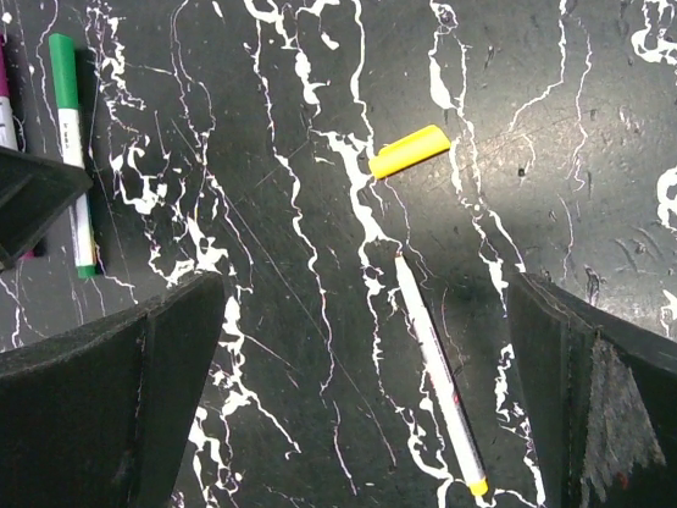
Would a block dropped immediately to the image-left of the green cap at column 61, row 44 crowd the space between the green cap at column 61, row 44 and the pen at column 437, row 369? no
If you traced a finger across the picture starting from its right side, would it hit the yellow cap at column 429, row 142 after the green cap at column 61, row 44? no
